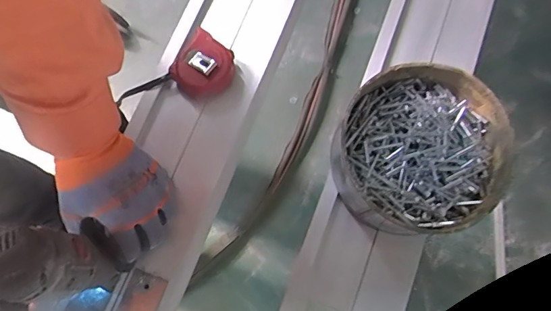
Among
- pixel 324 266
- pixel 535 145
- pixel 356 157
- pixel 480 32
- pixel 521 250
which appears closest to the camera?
pixel 356 157

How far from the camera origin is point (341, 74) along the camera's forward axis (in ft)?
3.763

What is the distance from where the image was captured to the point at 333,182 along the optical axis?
1.572ft

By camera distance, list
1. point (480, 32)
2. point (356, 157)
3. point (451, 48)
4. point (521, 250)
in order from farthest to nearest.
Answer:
point (521, 250)
point (451, 48)
point (480, 32)
point (356, 157)

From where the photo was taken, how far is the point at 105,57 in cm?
32.1

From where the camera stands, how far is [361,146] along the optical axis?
0.440 metres

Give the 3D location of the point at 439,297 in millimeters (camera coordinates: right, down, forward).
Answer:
(411, 355, 1087)

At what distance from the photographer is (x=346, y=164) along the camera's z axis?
420 millimetres

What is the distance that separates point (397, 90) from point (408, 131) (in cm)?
4.8

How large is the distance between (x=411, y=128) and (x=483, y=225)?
0.733 metres

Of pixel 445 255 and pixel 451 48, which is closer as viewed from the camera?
pixel 451 48

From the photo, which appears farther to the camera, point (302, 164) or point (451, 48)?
point (302, 164)

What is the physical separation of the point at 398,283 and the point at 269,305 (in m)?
0.594

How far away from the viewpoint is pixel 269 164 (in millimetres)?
1119

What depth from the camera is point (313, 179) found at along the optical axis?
108.6 cm

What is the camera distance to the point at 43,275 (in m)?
0.308

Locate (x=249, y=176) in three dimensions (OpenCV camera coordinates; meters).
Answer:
(-0.066, 0.052, 1.101)

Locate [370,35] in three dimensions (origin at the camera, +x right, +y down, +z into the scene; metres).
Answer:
(0.244, -0.309, 1.116)

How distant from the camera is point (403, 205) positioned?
16.91 inches

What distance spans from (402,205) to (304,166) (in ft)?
2.212

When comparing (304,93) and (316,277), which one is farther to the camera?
(304,93)

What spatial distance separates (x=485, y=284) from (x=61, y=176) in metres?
1.015

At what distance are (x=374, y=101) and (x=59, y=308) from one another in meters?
0.399
